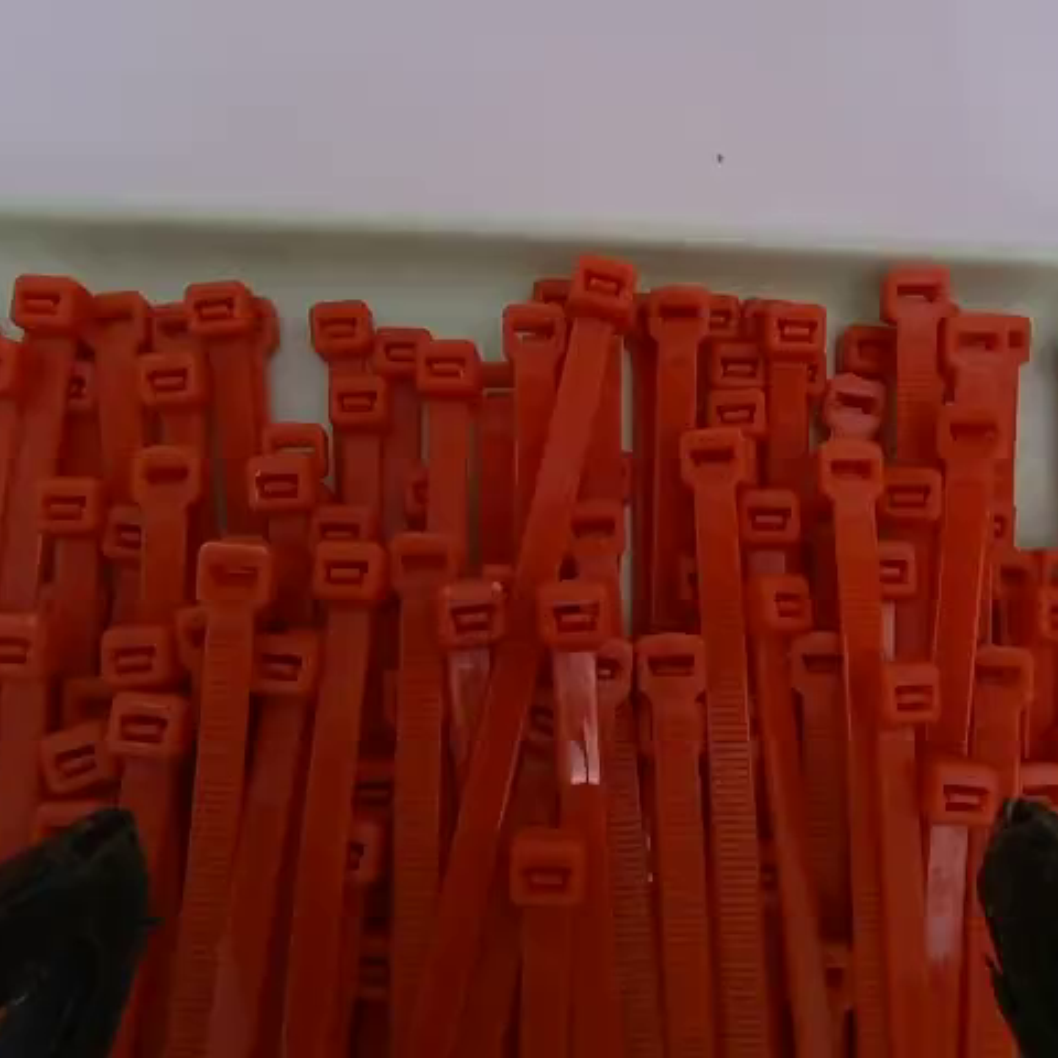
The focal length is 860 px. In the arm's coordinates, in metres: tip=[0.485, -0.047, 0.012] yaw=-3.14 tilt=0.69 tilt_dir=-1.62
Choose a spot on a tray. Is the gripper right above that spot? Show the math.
Tray: at (503, 247)
Where the gripper would land: (563, 838)
Error right in the picture ≈ -0.009 m
Error up in the picture ≈ 0.089 m
Picture right, in the arm's axes = (cos(yaw), sin(yaw)) = (cos(-3.14), sin(-3.14)) = (-1.000, -0.002)
Picture up, in the arm's axes = (-sin(yaw), cos(yaw)) = (0.002, -1.000)
Move = error right · picture right + error up · picture up = -0.009 · (-1.000, -0.002) + 0.089 · (0.002, -1.000) = (0.009, -0.089) m
New position = tip + move = (0.485, -0.047) + (0.009, -0.089) = (0.494, -0.136) m
Distance to move = √(0.009² + (-0.089)²) = 0.089 m
Lined up (within 0.02 m)? 0.089 ≥ 0.02, so no
